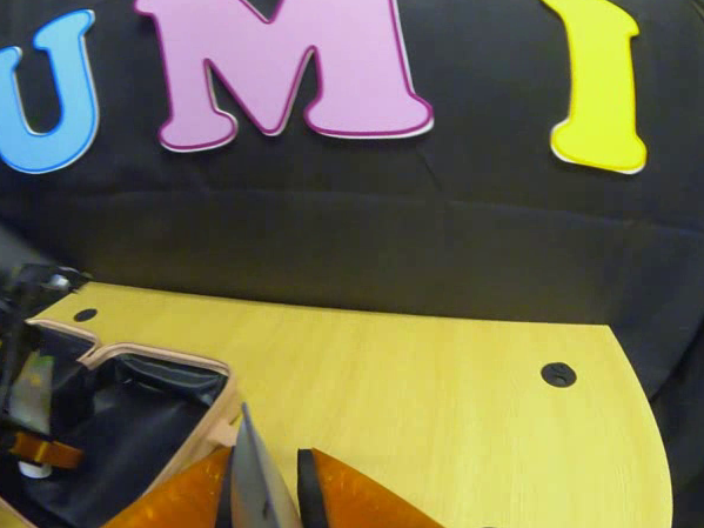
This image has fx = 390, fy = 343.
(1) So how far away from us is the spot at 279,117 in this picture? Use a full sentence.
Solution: Looking through the camera, the spot at 279,117 is about 0.435 m away.
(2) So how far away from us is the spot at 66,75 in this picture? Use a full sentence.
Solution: Looking through the camera, the spot at 66,75 is about 0.389 m away.
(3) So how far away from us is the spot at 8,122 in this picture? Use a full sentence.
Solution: Looking through the camera, the spot at 8,122 is about 0.427 m away.
